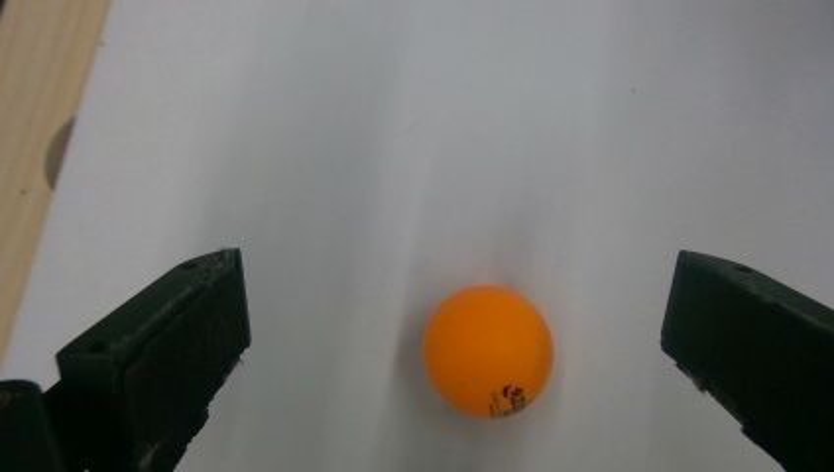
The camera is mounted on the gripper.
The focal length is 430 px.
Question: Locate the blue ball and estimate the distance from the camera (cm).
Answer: Blue ball not found

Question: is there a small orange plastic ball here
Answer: Yes

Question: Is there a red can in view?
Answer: No

